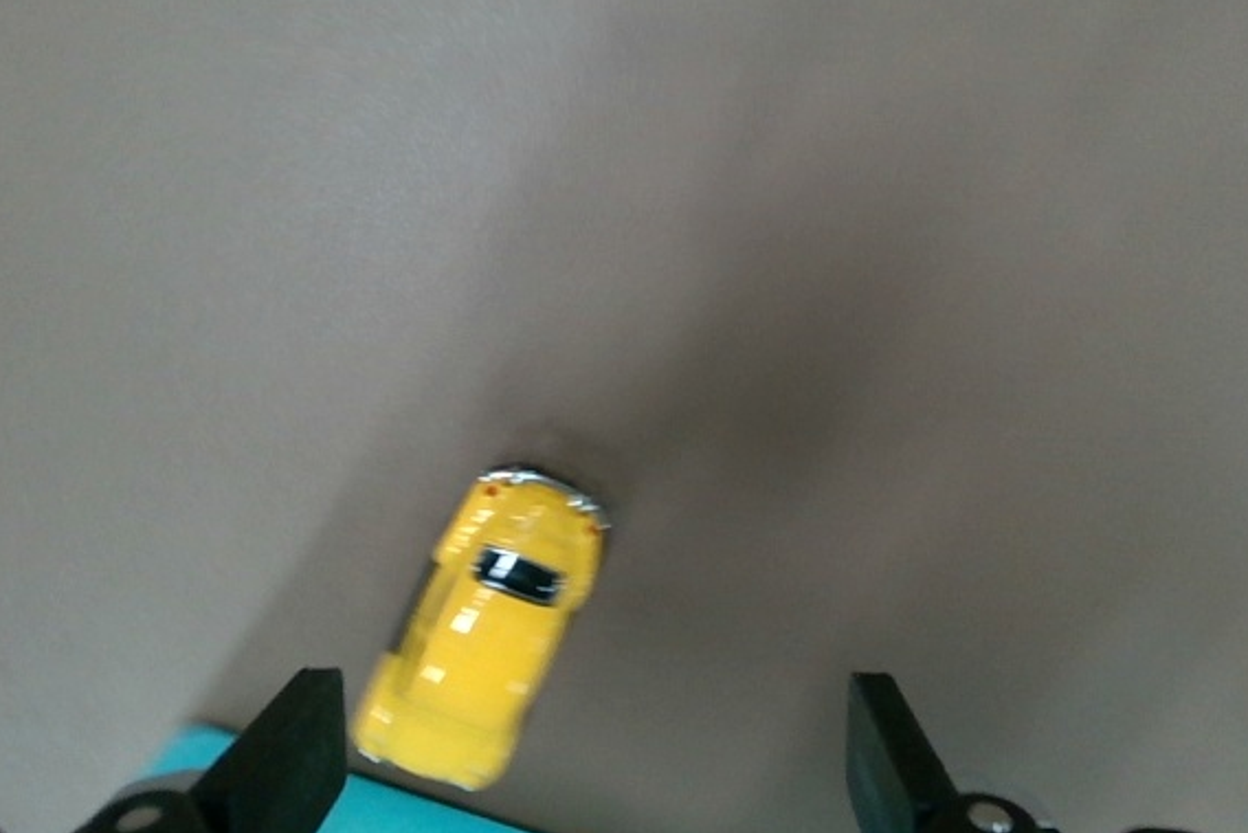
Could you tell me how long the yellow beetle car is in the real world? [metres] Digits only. 0.10
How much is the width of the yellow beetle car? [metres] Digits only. 0.04
